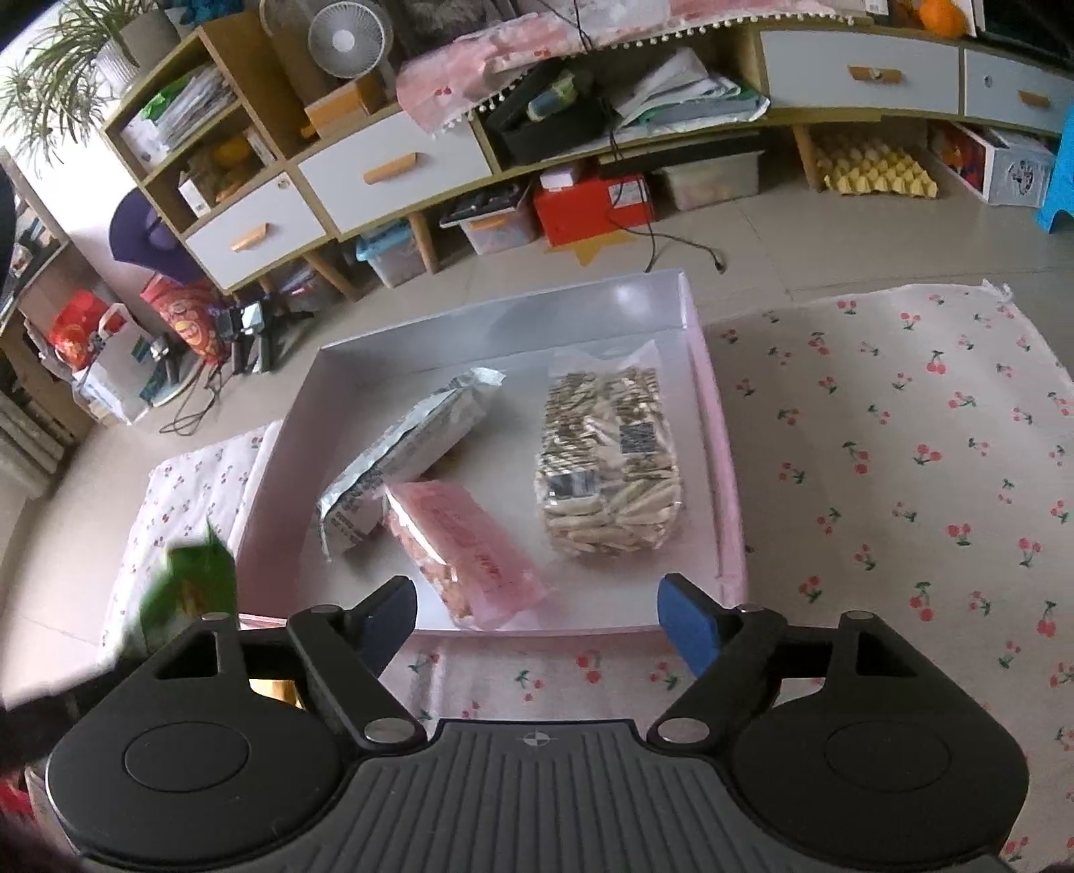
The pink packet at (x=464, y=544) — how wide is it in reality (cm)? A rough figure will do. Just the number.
4
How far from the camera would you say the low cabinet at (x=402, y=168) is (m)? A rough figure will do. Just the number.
0.82
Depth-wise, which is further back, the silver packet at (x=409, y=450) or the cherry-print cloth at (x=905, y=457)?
silver packet
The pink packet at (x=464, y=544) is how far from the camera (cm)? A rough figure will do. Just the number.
21
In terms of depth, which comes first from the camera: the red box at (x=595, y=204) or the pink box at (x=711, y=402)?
pink box
